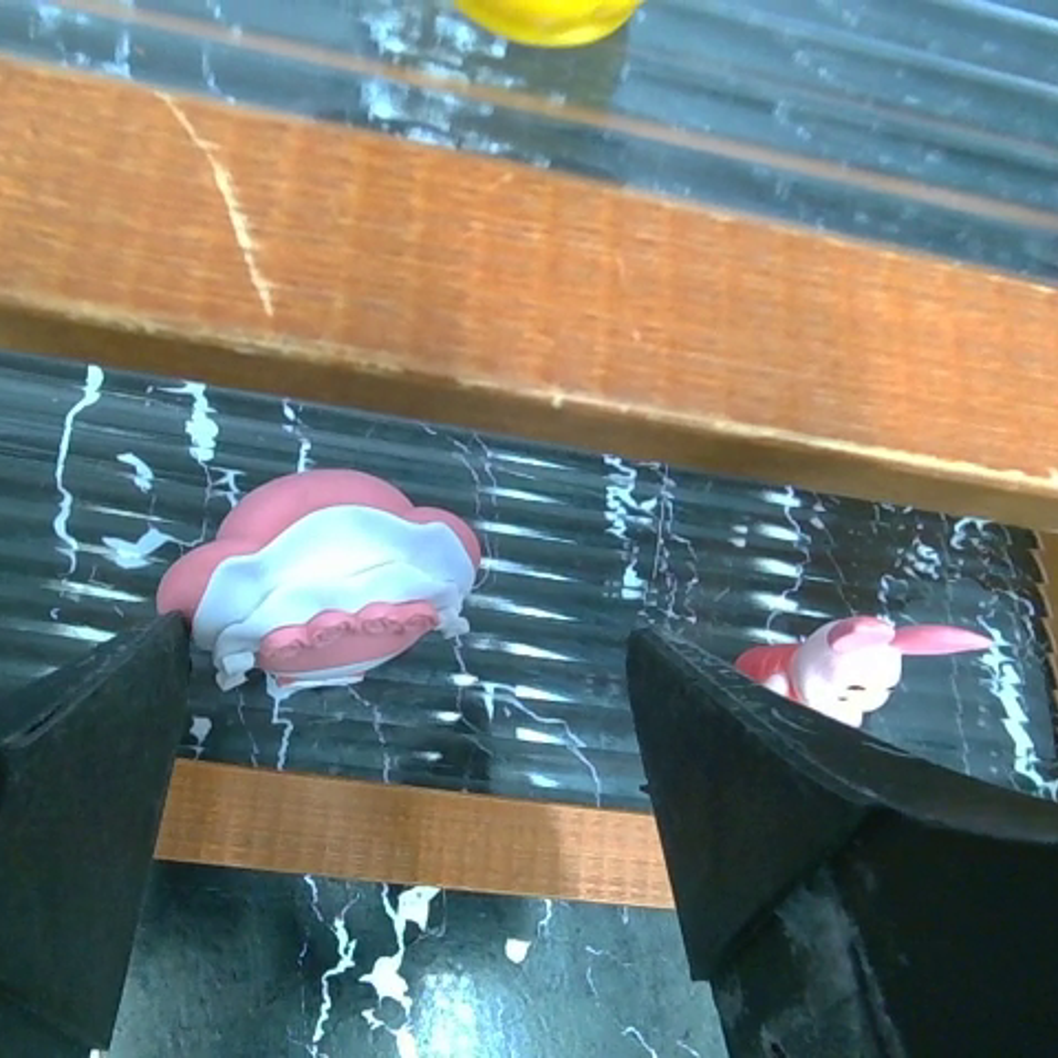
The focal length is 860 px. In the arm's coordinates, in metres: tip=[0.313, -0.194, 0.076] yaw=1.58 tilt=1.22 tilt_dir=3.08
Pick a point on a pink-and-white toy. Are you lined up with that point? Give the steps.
Pink-and-white toy: at (327, 574)
Spot straight below the gripper: (410, 648)
Error right in the picture ≈ -0.015 m
Error up in the picture ≈ 0.010 m
Picture right, in the arm's axes = (cos(yaw), sin(yaw)) = (cos(1.58), sin(1.58)) = (-0.009, 1.000)
Picture up, in the arm's axes = (-sin(yaw), cos(yaw)) = (-1.000, -0.009)
Move = error right * picture right + error up * picture up = -0.015 * (-0.009, 1.000) + 0.010 * (-1.000, -0.009) = (-0.010, -0.015) m
New position = tip + move = (0.313, -0.194) + (-0.010, -0.015) = (0.303, -0.209) m
Length of the move = sqrt((-0.010)^2 + (-0.015)^2) = 0.018 m
Lined up (within 0.02 m)? 0.018 < 0.02, so yes
